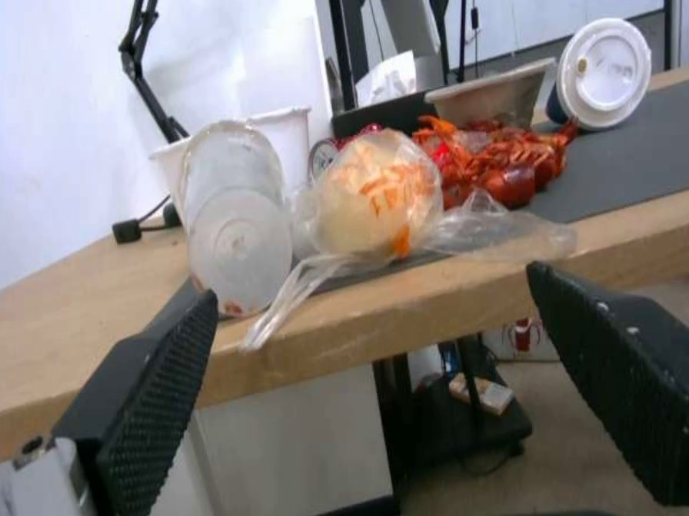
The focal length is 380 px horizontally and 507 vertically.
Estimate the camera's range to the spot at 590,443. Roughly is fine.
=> Maybe 105 cm.
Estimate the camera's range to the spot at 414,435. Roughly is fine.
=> Maybe 112 cm.
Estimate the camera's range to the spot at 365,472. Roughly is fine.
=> Maybe 99 cm.
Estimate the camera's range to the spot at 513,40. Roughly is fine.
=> Maybe 246 cm.
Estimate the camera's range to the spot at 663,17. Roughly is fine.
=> Maybe 263 cm.
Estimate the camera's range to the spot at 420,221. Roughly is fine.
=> Maybe 21 cm.
